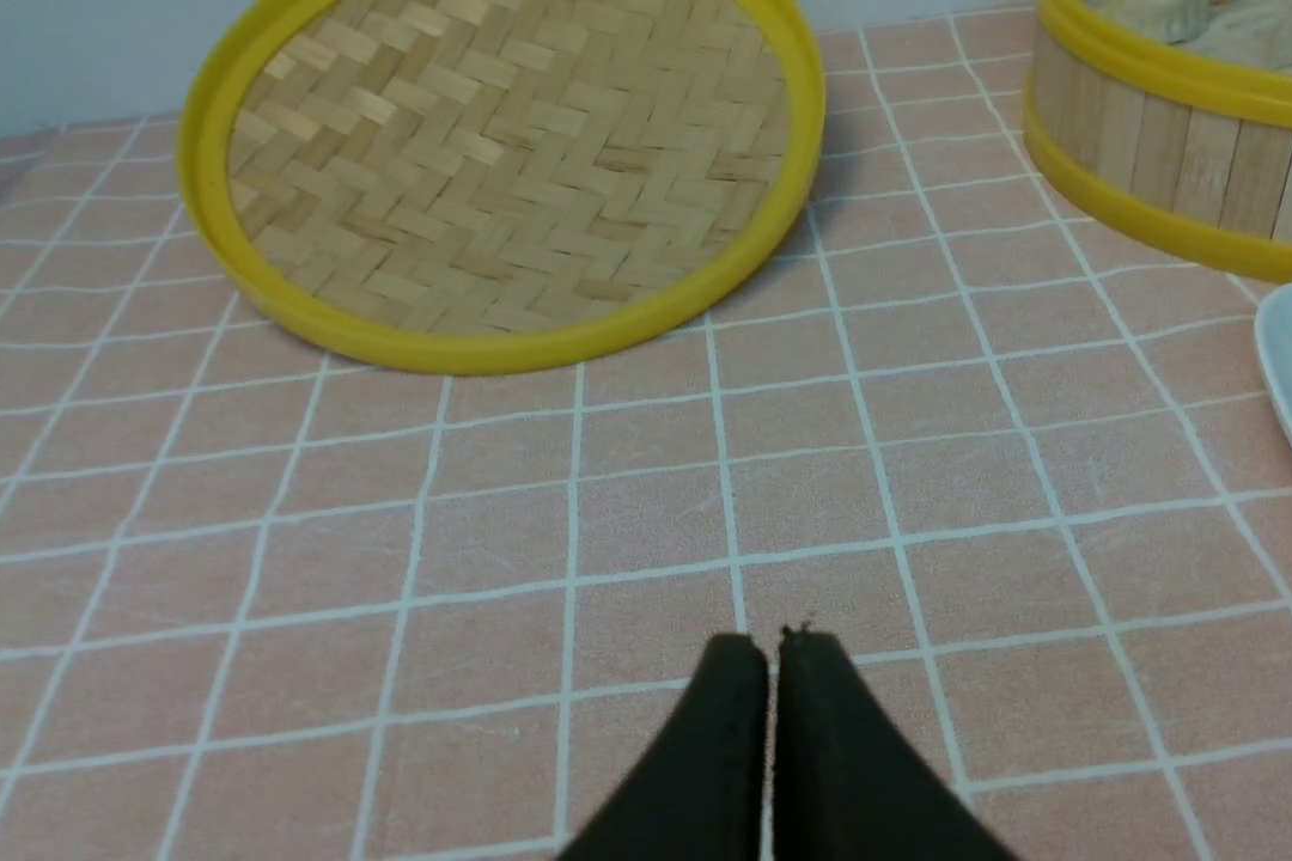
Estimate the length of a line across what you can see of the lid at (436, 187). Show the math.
True size ~ 24.0 cm
Opposite edges: (181, 187), (810, 187)
Apparent size = 810 - 181 = 629 px
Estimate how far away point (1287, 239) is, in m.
0.378
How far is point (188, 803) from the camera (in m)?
0.269
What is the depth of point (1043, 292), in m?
0.400
